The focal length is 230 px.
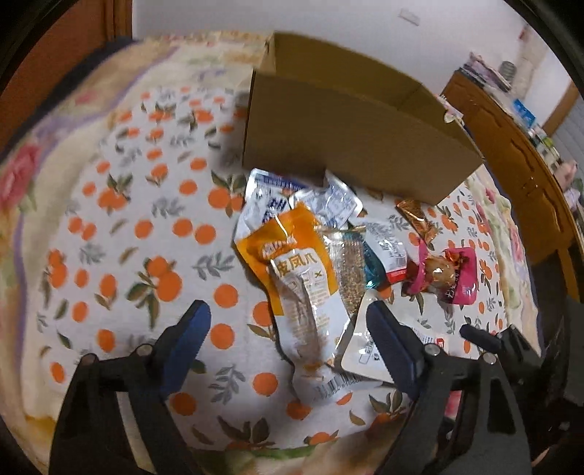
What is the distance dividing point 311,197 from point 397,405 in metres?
0.243

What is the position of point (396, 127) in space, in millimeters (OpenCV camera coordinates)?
(107, -115, 185)

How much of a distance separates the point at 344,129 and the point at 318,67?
234 millimetres

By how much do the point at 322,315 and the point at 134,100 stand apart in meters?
0.463

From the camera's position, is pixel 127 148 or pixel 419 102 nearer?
pixel 127 148

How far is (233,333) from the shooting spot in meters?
0.171

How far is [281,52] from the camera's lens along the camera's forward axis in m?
0.283

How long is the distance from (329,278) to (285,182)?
11.7cm

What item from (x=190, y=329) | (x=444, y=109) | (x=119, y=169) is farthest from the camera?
(x=444, y=109)

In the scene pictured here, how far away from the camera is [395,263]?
0.213m

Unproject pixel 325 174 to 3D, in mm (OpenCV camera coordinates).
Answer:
(40, -77, 244)

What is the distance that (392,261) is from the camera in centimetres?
21.1

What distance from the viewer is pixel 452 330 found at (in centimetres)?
22.0

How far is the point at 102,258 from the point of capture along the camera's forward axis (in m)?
0.163

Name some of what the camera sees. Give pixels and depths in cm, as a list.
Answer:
- orange-and-white foil snack pouch [299,284]: 16.7 cm
- orange-print cloth [145,233]: 18.7 cm

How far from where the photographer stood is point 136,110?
0.820 ft

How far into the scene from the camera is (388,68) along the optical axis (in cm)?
29.5

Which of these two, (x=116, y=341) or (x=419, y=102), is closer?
(x=116, y=341)
